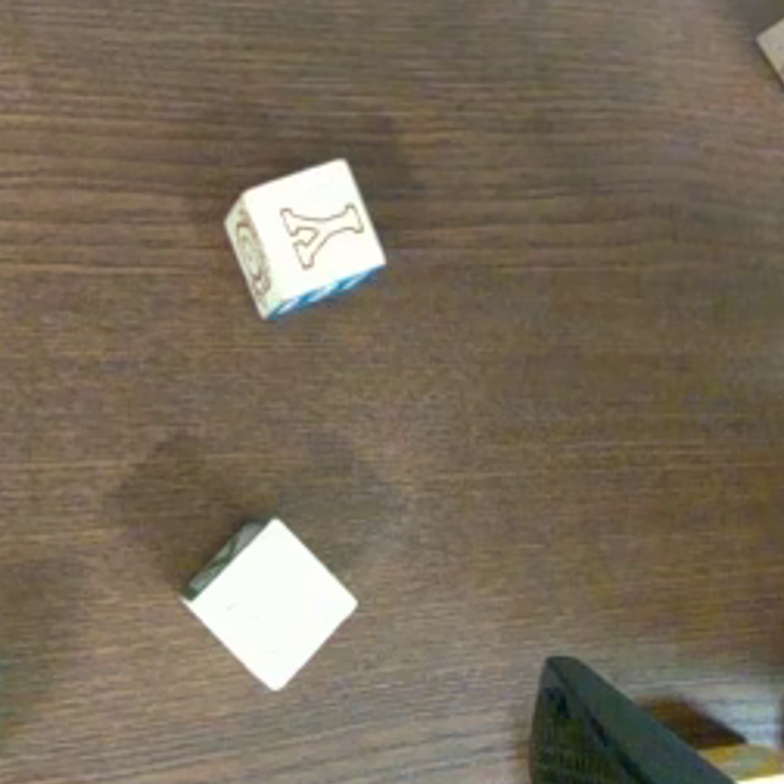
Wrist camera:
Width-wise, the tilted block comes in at 3 centimetres.
